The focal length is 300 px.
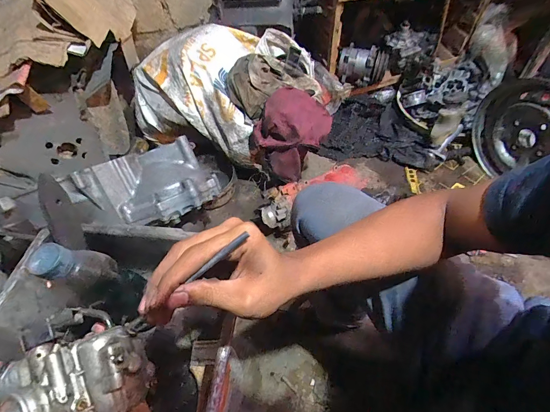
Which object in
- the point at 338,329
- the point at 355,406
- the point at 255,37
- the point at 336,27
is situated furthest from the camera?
the point at 336,27

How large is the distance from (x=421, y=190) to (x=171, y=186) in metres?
0.812

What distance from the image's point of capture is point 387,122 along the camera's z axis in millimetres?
1137

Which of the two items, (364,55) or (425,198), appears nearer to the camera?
(425,198)

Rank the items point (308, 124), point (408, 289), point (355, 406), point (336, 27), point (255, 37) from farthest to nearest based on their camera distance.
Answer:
point (336, 27) > point (255, 37) > point (308, 124) > point (355, 406) > point (408, 289)

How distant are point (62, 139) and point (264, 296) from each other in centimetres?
98.7

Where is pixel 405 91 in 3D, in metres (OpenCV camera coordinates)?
(0.511, -0.450, 1.169)

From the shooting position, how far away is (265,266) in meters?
0.253

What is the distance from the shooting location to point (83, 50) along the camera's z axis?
0.876 metres

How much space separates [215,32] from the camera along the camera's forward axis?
0.927 metres

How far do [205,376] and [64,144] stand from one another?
876 mm

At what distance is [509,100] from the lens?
908 mm

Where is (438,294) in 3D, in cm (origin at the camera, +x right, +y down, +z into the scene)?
(24.2, 13.0, 44.3)

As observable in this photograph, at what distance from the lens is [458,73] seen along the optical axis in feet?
3.781

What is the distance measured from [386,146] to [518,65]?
0.626m

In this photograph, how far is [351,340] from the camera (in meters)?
0.757

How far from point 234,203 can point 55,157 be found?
55.2cm

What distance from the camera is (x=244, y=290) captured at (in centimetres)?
24.2

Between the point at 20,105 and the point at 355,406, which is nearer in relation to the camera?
the point at 355,406

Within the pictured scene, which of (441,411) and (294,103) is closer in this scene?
(441,411)

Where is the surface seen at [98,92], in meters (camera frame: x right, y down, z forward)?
(-0.592, -0.382, 1.016)

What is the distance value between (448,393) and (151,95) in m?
1.073

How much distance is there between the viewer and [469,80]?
45.39 inches
